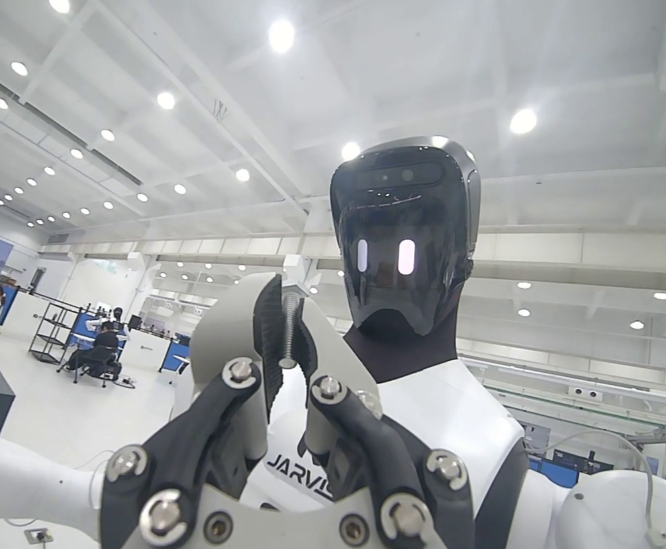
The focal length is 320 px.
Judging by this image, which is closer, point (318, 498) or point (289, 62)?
point (318, 498)

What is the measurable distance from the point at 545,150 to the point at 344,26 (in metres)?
2.397

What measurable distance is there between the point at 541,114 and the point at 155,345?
6.973 meters

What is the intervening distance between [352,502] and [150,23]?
15.218 ft

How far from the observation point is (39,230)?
6.266 meters

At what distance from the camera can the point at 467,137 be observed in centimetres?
386.2

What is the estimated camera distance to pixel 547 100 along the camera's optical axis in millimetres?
3236

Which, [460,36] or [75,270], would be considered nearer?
[460,36]

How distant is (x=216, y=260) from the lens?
703.8cm

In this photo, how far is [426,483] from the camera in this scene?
0.232ft

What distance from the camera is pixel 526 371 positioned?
5606 mm

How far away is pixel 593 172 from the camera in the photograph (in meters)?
3.687

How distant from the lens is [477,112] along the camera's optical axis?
11.727ft

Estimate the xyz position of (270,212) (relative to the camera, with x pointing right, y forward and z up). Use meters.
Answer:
(-1.145, 5.969, 1.149)

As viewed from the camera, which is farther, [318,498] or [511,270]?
[511,270]

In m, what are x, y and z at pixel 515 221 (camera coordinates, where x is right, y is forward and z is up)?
(2.393, 4.615, 0.695)

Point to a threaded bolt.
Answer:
[290, 334]

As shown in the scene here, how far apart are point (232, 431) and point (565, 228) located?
5.485m
